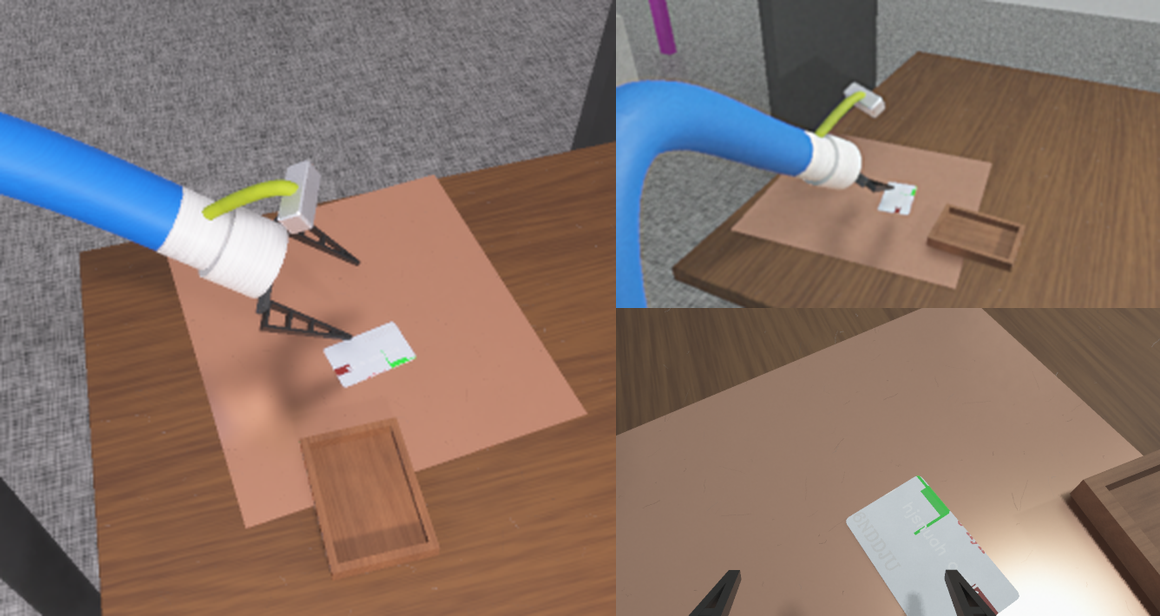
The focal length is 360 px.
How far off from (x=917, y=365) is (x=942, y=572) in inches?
5.96

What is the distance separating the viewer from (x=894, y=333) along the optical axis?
29.1cm

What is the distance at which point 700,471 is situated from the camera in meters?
0.229

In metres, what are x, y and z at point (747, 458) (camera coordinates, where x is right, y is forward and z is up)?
(-0.093, 0.234, 0.002)

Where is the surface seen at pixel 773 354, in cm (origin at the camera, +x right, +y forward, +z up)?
(-9.1, 28.4, 8.5)

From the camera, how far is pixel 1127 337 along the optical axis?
0.922 ft

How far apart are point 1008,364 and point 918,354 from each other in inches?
2.51

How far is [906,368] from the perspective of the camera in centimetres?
27.2

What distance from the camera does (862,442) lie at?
0.238 m

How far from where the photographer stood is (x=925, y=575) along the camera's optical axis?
193mm

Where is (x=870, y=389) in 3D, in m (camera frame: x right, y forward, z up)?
(-0.013, 0.262, 0.051)

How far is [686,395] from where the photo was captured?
0.264 meters

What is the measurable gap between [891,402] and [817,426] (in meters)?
0.055

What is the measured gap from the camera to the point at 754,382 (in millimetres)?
268

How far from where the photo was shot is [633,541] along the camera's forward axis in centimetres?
20.4
